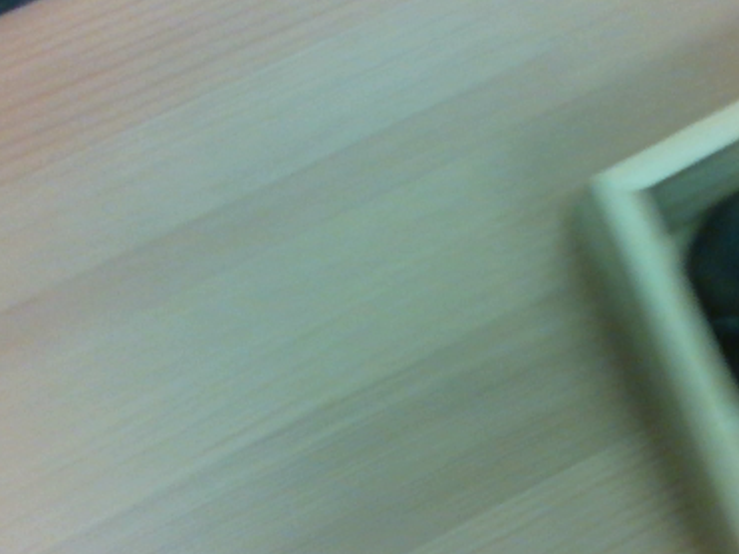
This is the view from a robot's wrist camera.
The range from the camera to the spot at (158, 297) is 12.3 in.
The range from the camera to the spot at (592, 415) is 12.3 in.
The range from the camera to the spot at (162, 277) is 12.3 in.
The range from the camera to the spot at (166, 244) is 12.3 in.
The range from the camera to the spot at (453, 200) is 12.5 in.
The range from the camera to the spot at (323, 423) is 12.2 in.
